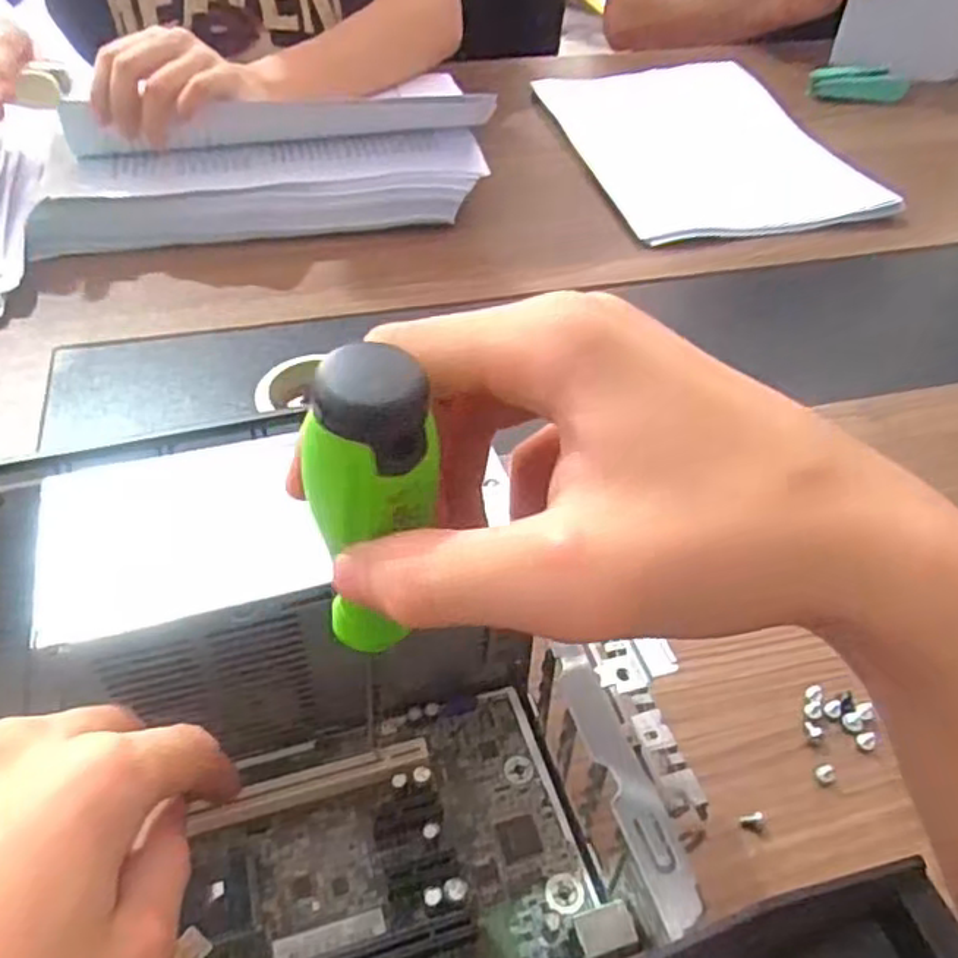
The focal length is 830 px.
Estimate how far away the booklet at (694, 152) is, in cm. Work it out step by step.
Edge pixels: (531, 83), (902, 209)
Physical span ≈ 35.0 cm
Span in pixels = √((902 − 531)² + (209 − 83)²) = 392 px
Depth = focal length × physical span / span in pixels = 830 × 35.0 / 392 = 74.1 cm
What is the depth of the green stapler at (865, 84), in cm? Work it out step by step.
Edge pixels: (809, 83), (909, 86)
Physical span ≈ 10.5 cm
Span in pixels = √((909 − 809)² + (86 − 83)²) = 100 px
Depth = focal length × physical span / span in pixels = 830 × 10.5 / 100 = 87.2 cm
